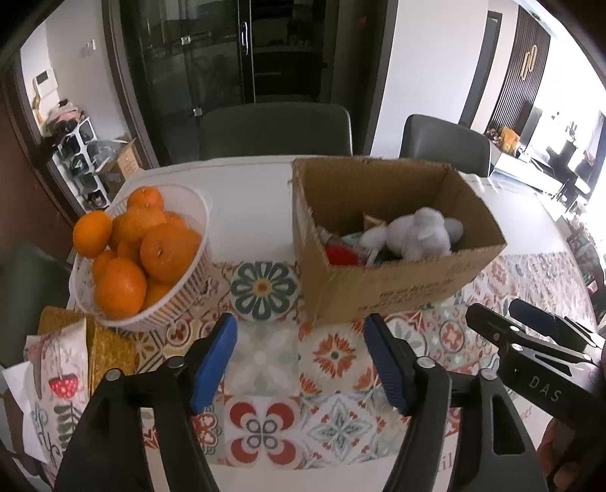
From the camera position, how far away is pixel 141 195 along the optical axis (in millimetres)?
309

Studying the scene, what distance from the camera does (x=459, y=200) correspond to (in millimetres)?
270

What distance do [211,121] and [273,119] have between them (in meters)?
0.149

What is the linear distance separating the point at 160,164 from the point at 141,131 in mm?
344

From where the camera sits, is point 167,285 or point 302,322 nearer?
point 167,285

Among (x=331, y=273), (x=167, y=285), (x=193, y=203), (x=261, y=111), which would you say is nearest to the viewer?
(x=331, y=273)

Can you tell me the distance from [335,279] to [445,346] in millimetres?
241

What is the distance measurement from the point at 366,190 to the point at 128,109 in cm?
155.2

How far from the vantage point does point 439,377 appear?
63 mm

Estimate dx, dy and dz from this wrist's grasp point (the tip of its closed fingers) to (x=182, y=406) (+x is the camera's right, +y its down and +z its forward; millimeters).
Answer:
(-37, 12, -76)

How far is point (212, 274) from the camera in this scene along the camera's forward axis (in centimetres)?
33.6

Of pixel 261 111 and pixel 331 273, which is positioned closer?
pixel 331 273

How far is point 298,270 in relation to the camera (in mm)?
345

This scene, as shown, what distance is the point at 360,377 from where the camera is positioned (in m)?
0.259

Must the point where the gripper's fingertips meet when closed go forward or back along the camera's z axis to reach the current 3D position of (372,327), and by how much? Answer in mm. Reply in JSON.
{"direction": "back", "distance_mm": 24}

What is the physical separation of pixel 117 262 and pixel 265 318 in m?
0.203

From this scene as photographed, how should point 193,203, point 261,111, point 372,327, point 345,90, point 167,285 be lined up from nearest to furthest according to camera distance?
point 372,327
point 167,285
point 193,203
point 261,111
point 345,90

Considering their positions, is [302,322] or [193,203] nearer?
[302,322]

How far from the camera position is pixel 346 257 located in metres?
0.277

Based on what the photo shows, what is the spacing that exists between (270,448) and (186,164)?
0.601 metres

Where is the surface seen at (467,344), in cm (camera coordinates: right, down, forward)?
(25.9, 13.5, 27.5)

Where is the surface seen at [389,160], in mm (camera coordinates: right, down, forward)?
(112, -122, 258)

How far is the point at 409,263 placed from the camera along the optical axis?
17.7 cm

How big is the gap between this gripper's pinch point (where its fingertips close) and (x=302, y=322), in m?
0.177

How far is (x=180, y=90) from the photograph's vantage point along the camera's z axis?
3.307ft

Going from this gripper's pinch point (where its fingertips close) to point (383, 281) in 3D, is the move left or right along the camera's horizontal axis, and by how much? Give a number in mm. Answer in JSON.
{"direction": "right", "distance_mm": 74}

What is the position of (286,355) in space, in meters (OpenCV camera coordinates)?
(-0.018, 0.123, 0.275)
